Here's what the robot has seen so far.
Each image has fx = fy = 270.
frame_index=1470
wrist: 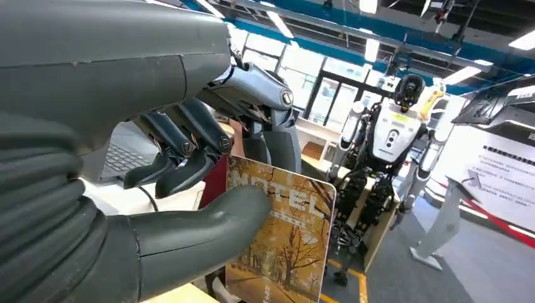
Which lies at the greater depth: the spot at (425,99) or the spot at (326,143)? the spot at (326,143)
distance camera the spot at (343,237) about 1.85 m
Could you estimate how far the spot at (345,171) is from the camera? about 1.73 m
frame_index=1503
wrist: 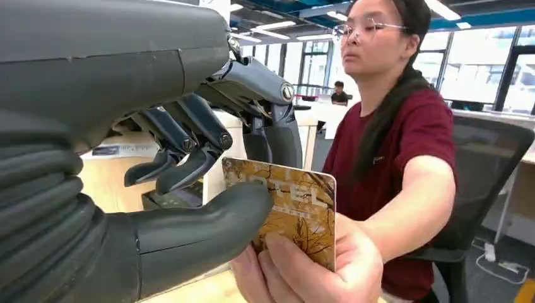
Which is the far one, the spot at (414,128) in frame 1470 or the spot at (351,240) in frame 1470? the spot at (351,240) in frame 1470
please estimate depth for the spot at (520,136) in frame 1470 about 3.15 m
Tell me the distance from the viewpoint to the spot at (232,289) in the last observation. about 0.38 m
